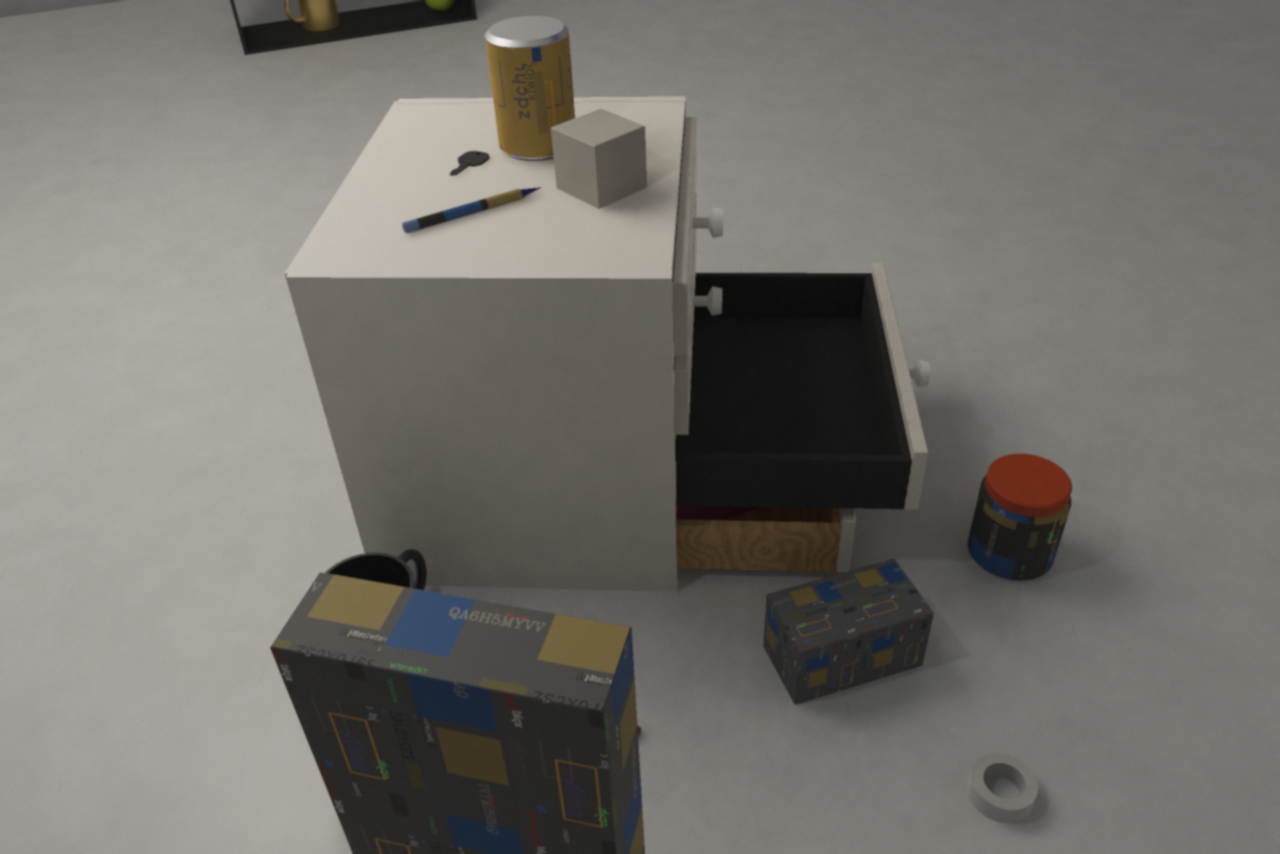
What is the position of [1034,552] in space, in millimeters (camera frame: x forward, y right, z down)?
(969, 369, 117)

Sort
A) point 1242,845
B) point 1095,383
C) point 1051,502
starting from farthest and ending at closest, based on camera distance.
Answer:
1. point 1095,383
2. point 1051,502
3. point 1242,845

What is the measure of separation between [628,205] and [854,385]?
345mm

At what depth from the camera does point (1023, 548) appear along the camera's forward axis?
3.171 feet

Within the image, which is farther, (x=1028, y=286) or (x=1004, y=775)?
(x=1028, y=286)

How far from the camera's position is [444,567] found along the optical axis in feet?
3.29

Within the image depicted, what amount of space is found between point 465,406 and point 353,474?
139 millimetres

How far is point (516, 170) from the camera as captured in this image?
37.11 inches

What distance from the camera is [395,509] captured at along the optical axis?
959 millimetres

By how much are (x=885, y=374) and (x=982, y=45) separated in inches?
56.39

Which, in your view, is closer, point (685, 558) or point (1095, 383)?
point (685, 558)

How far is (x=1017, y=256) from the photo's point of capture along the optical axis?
4.843 feet

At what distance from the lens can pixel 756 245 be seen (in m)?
1.53

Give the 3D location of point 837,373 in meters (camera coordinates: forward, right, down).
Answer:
(1.106, 0.211, -0.057)

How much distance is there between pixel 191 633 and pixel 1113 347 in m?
1.10

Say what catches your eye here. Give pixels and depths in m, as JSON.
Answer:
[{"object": "pen", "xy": [466, 209], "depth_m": 0.870}, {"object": "can", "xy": [530, 83], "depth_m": 0.907}]

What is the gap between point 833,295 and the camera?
117.0 centimetres

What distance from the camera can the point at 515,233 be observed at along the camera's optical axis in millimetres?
850
